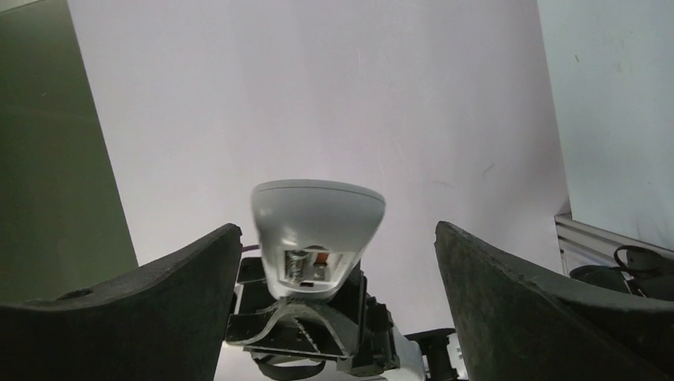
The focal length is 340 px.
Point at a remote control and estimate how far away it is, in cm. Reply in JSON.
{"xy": [318, 214], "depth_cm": 10.8}
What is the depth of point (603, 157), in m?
0.509
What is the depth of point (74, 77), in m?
0.814
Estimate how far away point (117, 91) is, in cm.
77.0
